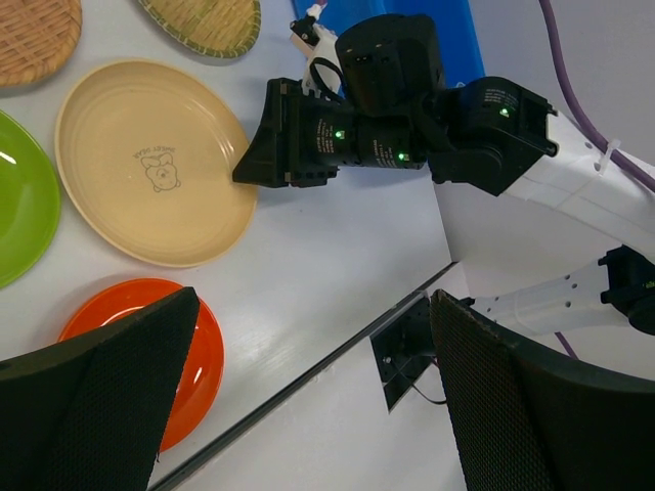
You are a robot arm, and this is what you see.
Prompt: What distance separates pixel (49, 310) from the camera? (Unit: millimeters)
Response: In camera coordinates, pixel (49, 310) has a depth of 309 mm.

Prompt: How far back from the lens is the round woven bamboo plate at (200, 20)? (Unit: millimeters)
Response: From the viewpoint of this photo, the round woven bamboo plate at (200, 20) is 443 mm away.

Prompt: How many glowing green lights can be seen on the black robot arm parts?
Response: Three

Prompt: Give me the depth of pixel (216, 61). (Unit: millimeters)
Response: The distance between the lens and pixel (216, 61) is 465 mm.

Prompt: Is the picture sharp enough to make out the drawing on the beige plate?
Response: Yes, it's reasonably sharp.

Prompt: Not the pixel distance, the real one: how far is the round woven bamboo plate at (200, 20) from pixel (49, 310)? (Unit: millimeters)
Response: A string stretched from the round woven bamboo plate at (200, 20) to pixel (49, 310) would measure 339 mm.

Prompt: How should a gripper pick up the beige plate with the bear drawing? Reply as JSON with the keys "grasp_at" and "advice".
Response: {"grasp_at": "rim", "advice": "Pinch the raised edge gently and keep the plate level while lifting."}

